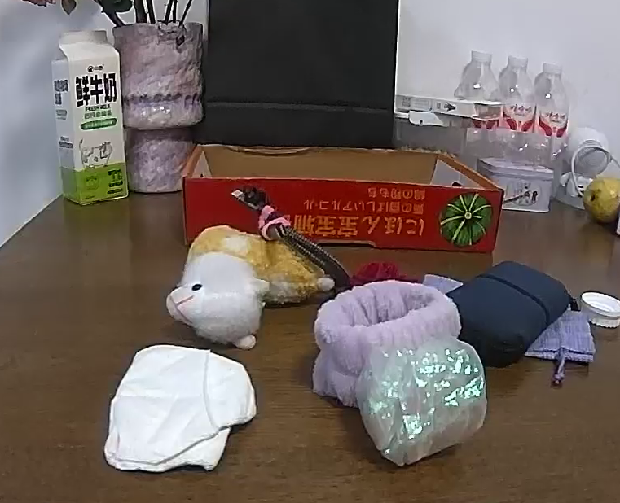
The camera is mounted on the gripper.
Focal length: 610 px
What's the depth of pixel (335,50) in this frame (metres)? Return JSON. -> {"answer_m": 0.79}
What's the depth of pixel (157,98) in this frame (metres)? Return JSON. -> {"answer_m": 0.78}
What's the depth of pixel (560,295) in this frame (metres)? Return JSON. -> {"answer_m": 0.46}
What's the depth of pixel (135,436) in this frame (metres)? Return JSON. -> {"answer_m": 0.29}
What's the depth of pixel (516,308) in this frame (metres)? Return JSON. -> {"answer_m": 0.41}
